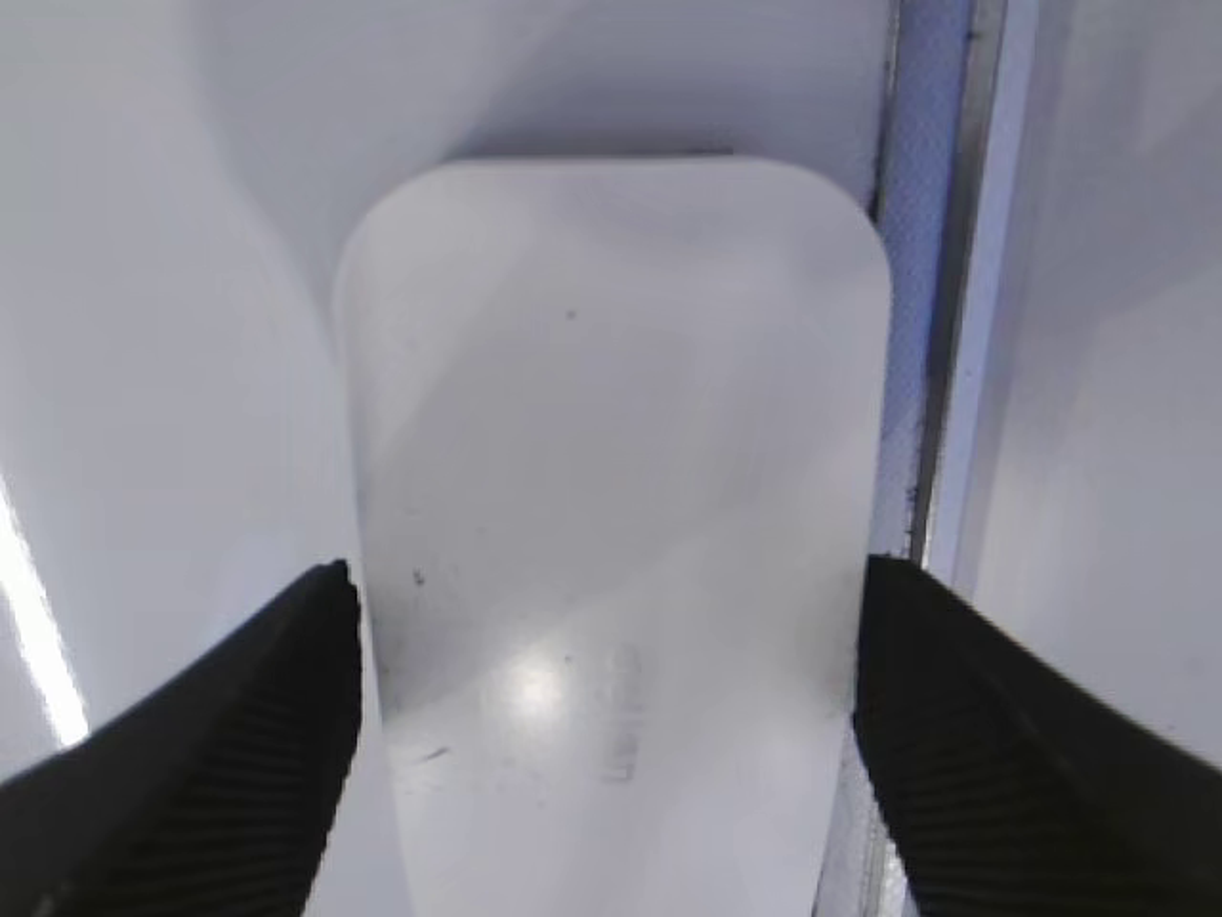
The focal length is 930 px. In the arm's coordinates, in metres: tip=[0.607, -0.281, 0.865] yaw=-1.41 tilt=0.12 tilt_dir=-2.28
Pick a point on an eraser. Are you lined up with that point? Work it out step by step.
Eraser: pixel (611, 440)
Going straight down, the gripper lands at: (606, 620)
Gap right in the image: about 0.001 m
Gap up in the image: about 0.025 m
Image right, in the arm's axes = (cos(yaw), sin(yaw)) = (cos(-1.41), sin(-1.41)) = (0.160, -0.987)
Image up, in the arm's axes = (-sin(yaw), cos(yaw)) = (0.987, 0.160)
Move = gap right * image right + gap up * image up = 0.001 * (0.160, -0.987) + 0.025 * (0.987, 0.160) = (0.025, 0.003) m
Goal = tip + move = (0.607, -0.281) + (0.025, 0.003) = (0.632, -0.278) m
Distance to move = sqrt(0.025^2 + 0.003^2) = 0.025 m
Lined up (within 0.02 m)? 0.025 >= 0.02, so no
